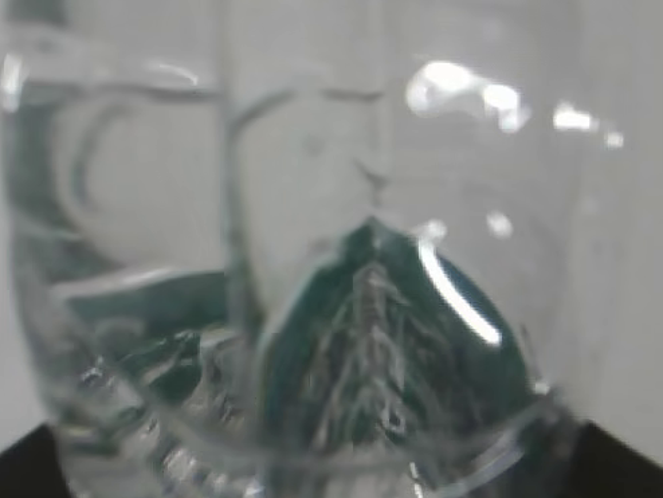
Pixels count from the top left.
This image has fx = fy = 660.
the surface at (614, 467) range from camera: 7.5 centimetres
distance camera to the surface at (8, 403): 28.2 centimetres
the surface at (581, 487) distance from lens: 7.0 centimetres
camera-to-surface at (651, 474) distance: 7.4 centimetres
